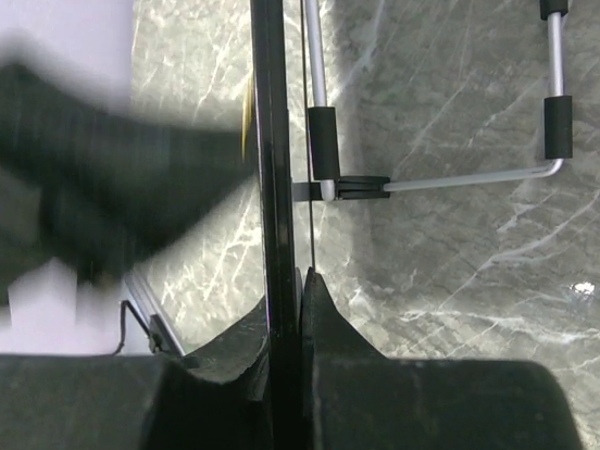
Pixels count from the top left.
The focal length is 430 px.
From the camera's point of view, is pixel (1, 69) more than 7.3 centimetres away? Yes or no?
yes
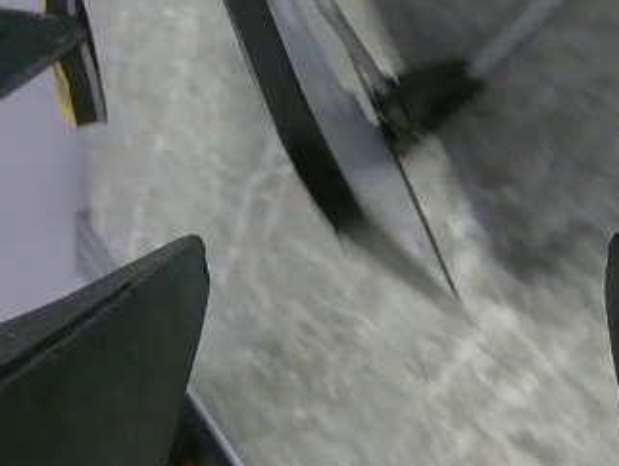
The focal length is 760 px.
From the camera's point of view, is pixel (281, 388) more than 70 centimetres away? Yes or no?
no
